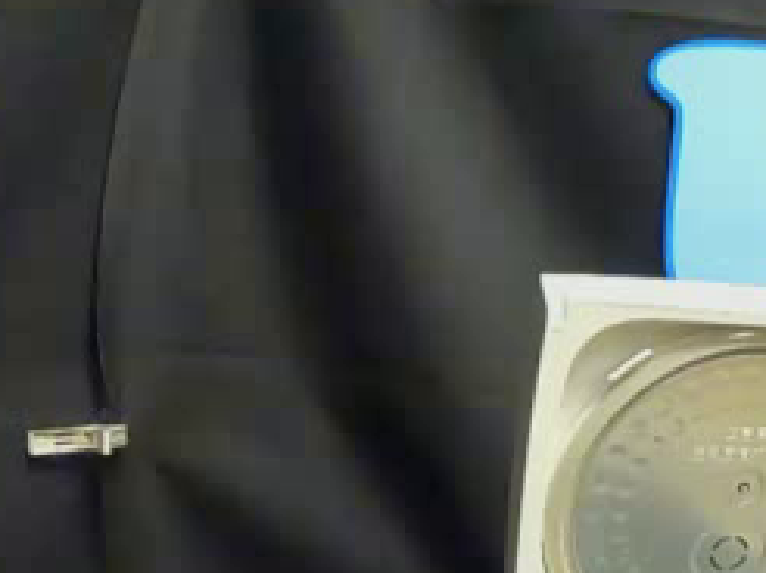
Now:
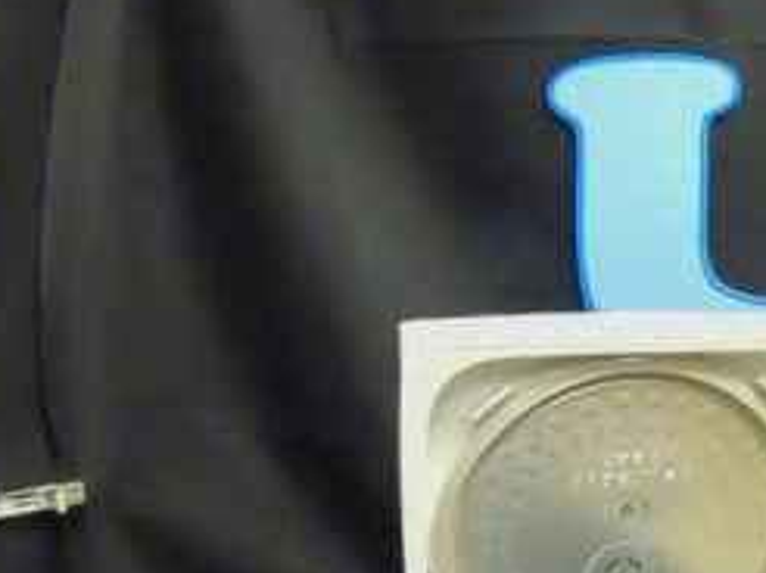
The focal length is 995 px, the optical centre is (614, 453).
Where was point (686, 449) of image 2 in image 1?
out of view
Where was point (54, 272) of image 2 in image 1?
[117, 210]
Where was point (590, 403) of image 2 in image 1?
[722, 374]
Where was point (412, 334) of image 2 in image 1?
[555, 287]
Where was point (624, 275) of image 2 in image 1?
[711, 260]
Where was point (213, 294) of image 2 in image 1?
[282, 246]
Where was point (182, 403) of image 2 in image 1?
[237, 355]
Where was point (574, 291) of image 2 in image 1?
[659, 271]
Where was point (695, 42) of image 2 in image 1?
out of view
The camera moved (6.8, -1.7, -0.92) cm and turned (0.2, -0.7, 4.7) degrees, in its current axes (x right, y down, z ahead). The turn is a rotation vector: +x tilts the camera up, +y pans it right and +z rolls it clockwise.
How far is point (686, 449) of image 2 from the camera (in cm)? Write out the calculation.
In image 1: out of view, so can't triangulate
Estimated depth ≈ 52.4 cm
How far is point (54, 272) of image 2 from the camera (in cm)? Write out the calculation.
In image 1: (117, 210)
Lens distortion: too large to triangulate
Estimated depth ≈ 84.5 cm
